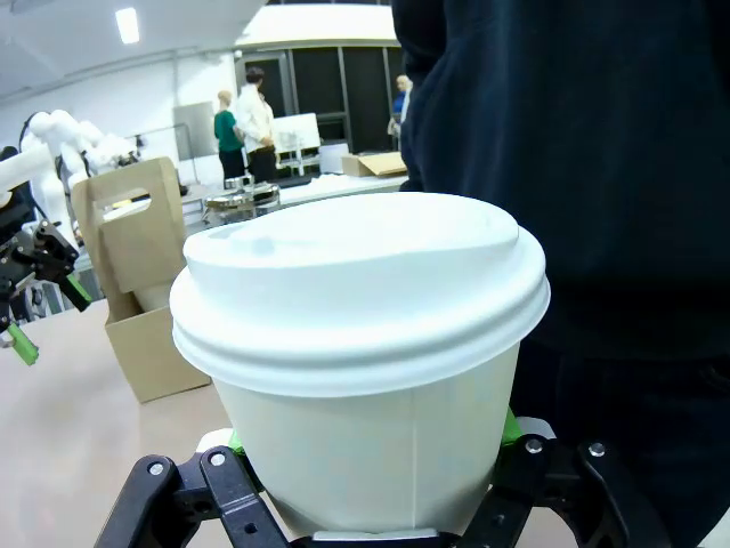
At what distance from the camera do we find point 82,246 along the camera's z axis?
1.876m

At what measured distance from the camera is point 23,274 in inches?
12.09

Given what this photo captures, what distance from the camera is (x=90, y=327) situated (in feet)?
1.845

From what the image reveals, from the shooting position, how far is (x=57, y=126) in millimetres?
1497

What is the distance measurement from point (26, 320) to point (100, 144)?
97.3 centimetres

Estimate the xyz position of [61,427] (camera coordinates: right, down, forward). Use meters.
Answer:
(-0.316, 0.149, 0.332)

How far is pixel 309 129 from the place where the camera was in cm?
472.2

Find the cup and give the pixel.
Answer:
[365,344]

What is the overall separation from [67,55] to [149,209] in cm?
516.0

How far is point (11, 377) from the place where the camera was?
424 millimetres

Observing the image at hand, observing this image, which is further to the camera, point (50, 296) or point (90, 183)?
point (50, 296)

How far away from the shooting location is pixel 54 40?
9.270ft

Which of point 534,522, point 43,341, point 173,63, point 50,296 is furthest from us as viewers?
point 173,63

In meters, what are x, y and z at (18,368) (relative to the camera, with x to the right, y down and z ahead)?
(-0.509, 0.124, 0.449)

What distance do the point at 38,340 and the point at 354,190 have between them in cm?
113.7

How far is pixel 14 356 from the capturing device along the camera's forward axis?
48.0 centimetres

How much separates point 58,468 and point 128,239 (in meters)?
0.251

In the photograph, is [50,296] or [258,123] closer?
[50,296]
